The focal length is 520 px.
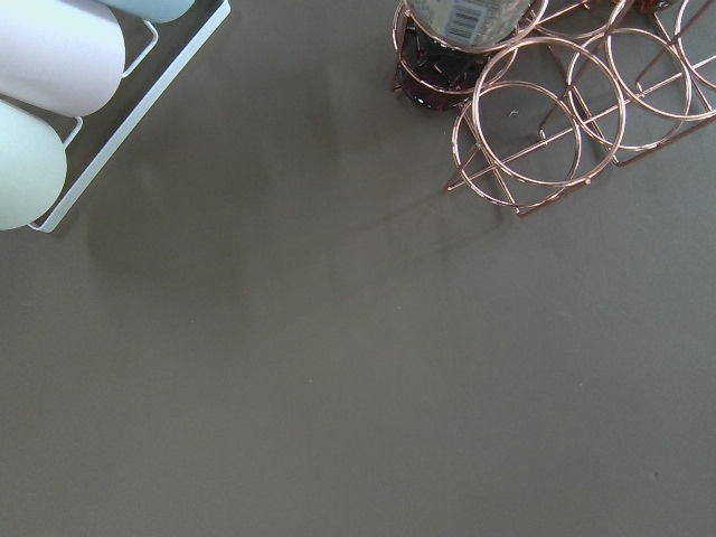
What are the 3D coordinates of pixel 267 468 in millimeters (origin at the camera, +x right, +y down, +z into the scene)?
(-68, 147, 388)

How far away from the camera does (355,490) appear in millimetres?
388

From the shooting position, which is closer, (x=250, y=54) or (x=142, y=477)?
(x=142, y=477)

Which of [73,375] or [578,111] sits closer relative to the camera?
[73,375]

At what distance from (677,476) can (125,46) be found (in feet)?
1.769

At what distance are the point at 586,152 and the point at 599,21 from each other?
109mm

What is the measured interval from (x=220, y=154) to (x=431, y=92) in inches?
6.57

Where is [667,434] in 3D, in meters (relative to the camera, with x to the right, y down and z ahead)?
(0.235, 0.124, 0.395)

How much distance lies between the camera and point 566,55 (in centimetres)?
41.8

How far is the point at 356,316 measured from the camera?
0.398 meters

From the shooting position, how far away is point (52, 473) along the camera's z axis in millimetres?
384

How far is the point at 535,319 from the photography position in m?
0.401

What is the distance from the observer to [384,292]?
0.400 meters

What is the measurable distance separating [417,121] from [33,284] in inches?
12.66

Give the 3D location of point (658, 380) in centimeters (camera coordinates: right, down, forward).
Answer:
(23.0, 8.4, 39.8)

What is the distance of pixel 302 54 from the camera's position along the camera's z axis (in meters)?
0.413

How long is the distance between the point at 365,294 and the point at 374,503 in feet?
0.512

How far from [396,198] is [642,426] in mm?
256

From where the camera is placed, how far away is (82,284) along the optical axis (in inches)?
15.57

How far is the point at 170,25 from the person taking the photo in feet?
1.346

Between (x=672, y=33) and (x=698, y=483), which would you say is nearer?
(x=698, y=483)
